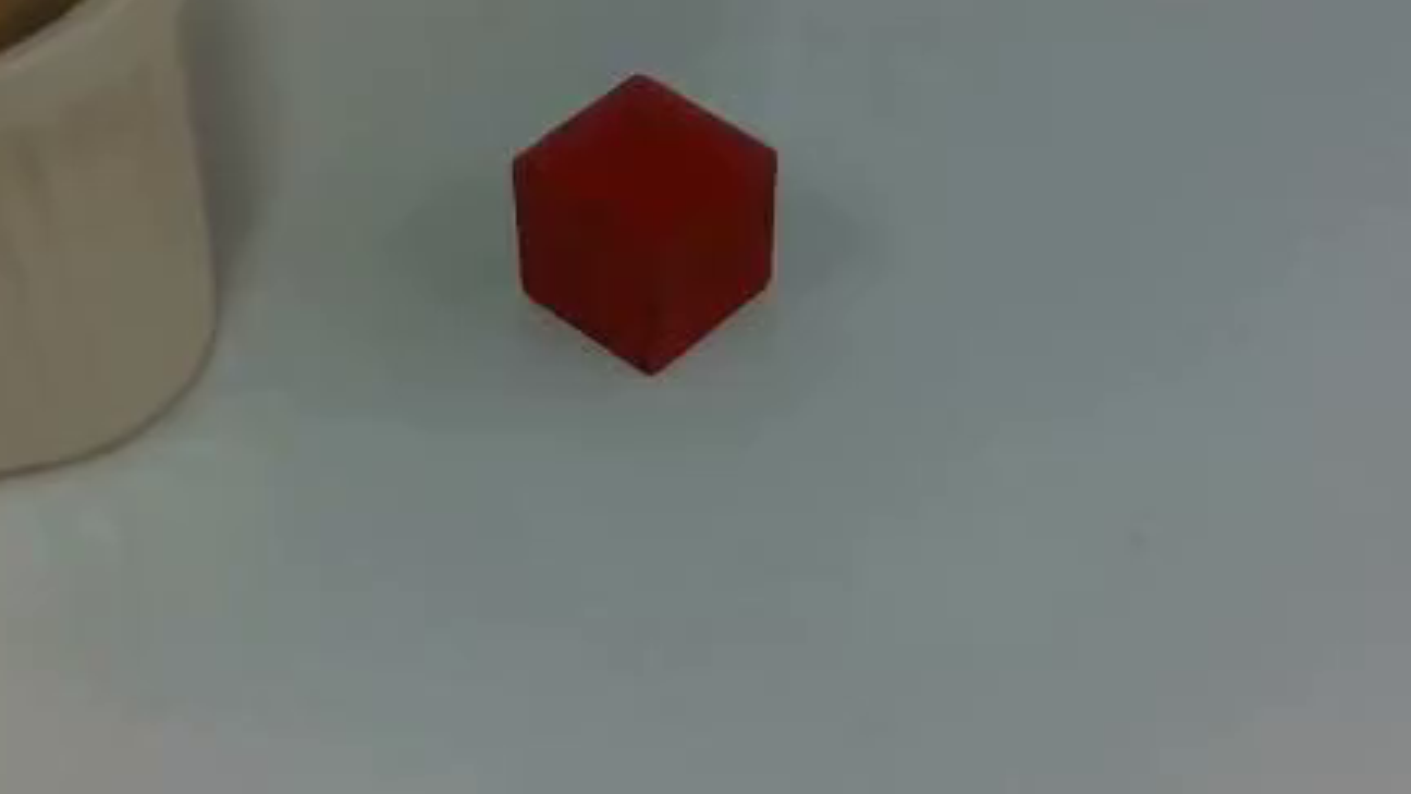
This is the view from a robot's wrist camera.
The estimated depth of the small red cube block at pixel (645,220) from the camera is 496 mm.
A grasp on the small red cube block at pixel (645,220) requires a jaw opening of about 73 mm.
